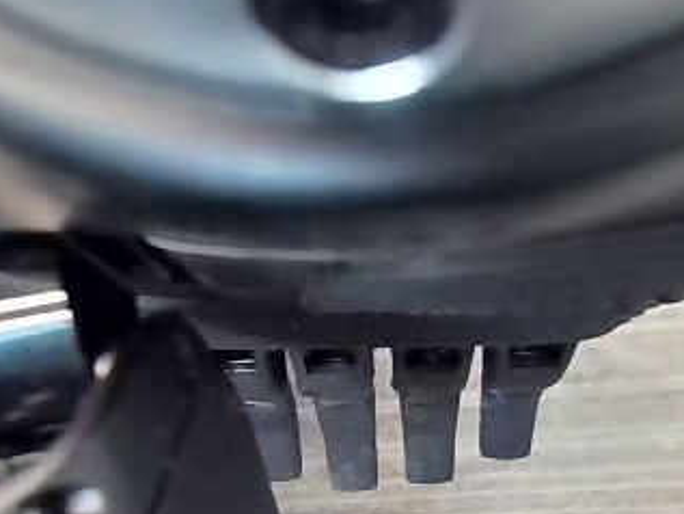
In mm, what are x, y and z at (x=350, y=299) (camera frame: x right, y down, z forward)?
(1, 5, 72)

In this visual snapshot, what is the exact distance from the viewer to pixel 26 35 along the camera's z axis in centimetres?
5.0

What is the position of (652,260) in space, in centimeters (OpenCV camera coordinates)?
(3.2, 0.0, 6.6)

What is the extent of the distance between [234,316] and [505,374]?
0.07 m

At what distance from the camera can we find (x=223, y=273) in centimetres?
6.6

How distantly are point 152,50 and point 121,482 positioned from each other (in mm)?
33

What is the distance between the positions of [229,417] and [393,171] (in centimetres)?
3.2

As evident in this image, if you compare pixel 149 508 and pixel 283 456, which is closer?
pixel 149 508

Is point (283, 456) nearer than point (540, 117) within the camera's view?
No

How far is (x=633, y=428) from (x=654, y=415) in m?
0.02

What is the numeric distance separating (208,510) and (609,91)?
0.165 feet

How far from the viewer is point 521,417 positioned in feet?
0.51

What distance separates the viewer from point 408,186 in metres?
0.06

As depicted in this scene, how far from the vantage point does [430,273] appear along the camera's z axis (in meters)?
0.07

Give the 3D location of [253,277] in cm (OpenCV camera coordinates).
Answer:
(-0.9, 0.2, 6.7)

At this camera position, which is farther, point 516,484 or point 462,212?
point 516,484

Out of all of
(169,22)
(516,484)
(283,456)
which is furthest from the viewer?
(516,484)

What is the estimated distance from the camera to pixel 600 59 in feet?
0.17

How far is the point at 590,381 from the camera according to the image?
23.55 inches

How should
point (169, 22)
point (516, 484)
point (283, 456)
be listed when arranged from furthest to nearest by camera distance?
point (516, 484)
point (283, 456)
point (169, 22)

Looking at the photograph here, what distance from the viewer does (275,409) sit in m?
0.13

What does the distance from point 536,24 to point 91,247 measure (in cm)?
4.2

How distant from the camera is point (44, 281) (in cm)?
5.8
